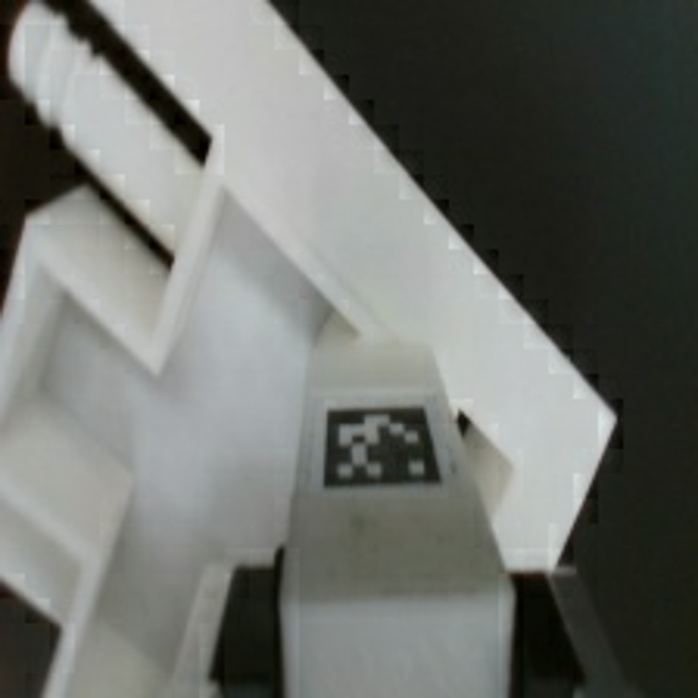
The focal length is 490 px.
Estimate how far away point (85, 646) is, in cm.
15.3
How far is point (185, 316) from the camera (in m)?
0.142
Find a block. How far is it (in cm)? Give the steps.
Pixel: (381, 493)
Edge pixels: (294, 515), (484, 515)
Apparent size = 484 - 294 = 190 px
Real size ≈ 2.8 cm
Distance from the camera = focal length * real size / apparent size = 490 * 2.8 / 190 = 7.2 cm
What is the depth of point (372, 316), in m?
0.123
